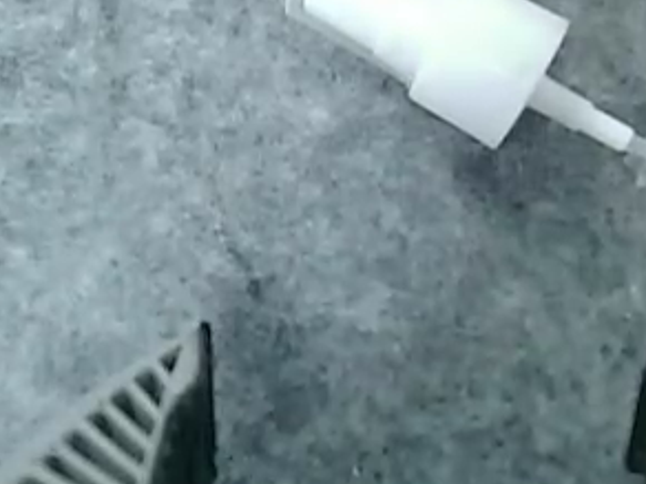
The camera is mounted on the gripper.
Prompt: please estimate depth for the point at (372, 129)
In meters, please. Reply in plain English.
Response: Roughly 0.151 metres.

Prompt: What is the direct line distance between the point at (372, 129) and the point at (569, 325) in meters? Reply in plain English.
Response: 0.042 metres or so.

Prompt: How far is the point at (569, 325) from me, looking through this camera in meters? Reply in plain English.
Response: Depth: 0.148 metres.

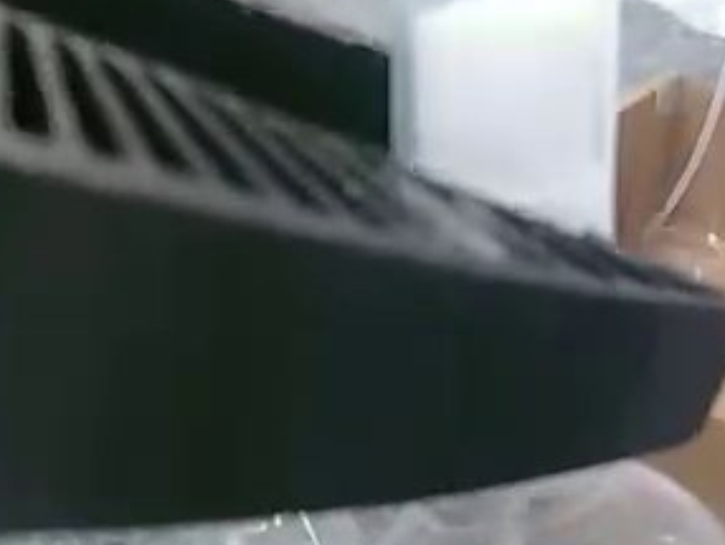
Prompt: please estimate depth for the point at (607, 533)
In meters, please. Reply in plain English.
Response: Roughly 0.121 metres.

Prompt: What is the direct line distance between the point at (338, 472) and the point at (8, 523) in meters? Reply in plain English.
Response: 0.020 metres or so.

Prompt: How far is the point at (338, 472) from me, looking through this camera in meters? Reply in plain English.
Response: Depth: 0.075 metres.

